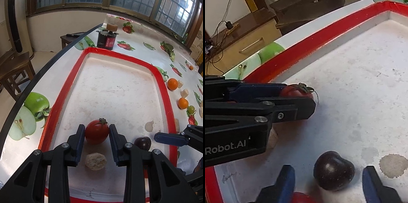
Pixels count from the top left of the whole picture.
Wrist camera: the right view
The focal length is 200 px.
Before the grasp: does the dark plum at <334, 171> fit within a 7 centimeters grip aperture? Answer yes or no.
yes
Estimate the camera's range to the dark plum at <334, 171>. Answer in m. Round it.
approx. 0.13 meters
